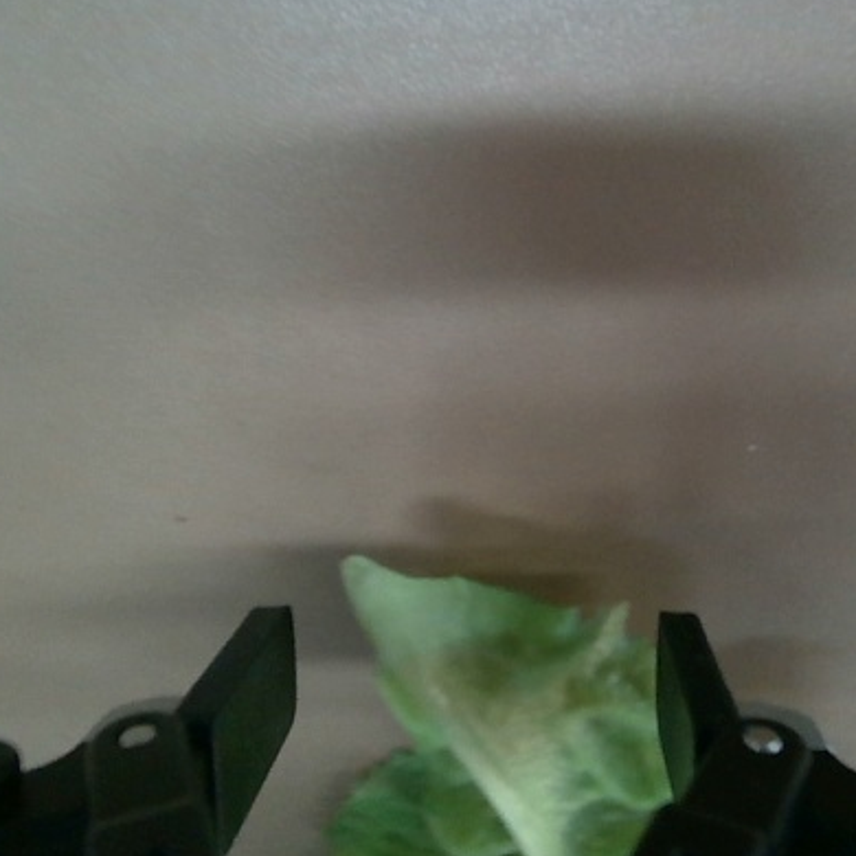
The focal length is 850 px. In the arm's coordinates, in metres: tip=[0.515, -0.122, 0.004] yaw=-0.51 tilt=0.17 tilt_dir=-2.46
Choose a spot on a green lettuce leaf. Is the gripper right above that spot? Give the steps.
Green lettuce leaf: pixel (519, 694)
Where the gripper would land: (480, 651)
Offset right in the image ≈ 0.008 m
Offset up in the image ≈ 0.000 m
Image right, in the arm's axes = (cos(yaw), sin(yaw)) = (cos(-0.51), sin(-0.51)) = (0.873, -0.488)
Image up, in the arm's axes = (-sin(yaw), cos(yaw)) = (0.488, 0.873)
Move = offset right × image right + offset up × image up = 0.008 × (0.873, -0.488) + 0.000 × (0.488, 0.873) = (0.007, -0.004) m
Goal = tip + move = (0.515, -0.122) + (0.007, -0.004) = (0.522, -0.126) m
Length of the move = √(0.007² + (-0.004)²) = 0.008 m
Lined up (within 0.02 m)? 0.008 < 0.02, so yes
